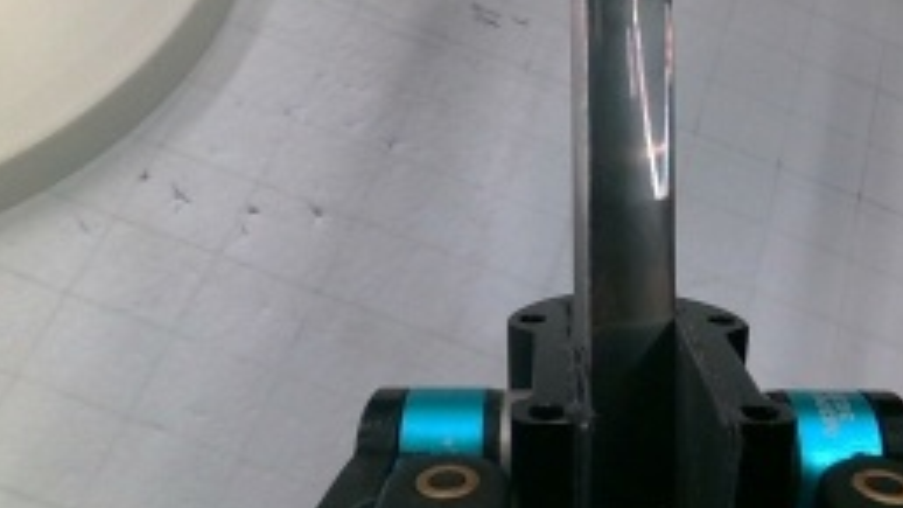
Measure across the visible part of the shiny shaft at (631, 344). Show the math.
Actual span ≈ 1.2 cm
Edges: (575, 345), (669, 344)
Span in pixels = √((669 - 575)² + (345 - 344)²) = 94 px
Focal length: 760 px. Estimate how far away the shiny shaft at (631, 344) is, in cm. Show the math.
Depth = focal length · actual span / span in pixels = 760 · 1.2 / 94 = 9.7 cm
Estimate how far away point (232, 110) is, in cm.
18.1
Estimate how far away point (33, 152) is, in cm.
15.7
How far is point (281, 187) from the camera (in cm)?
17.6
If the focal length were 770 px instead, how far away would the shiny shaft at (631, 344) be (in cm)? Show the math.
Depth = focal length · actual span / span in pixels = 770 · 1.2 / 94 = 9.8 cm
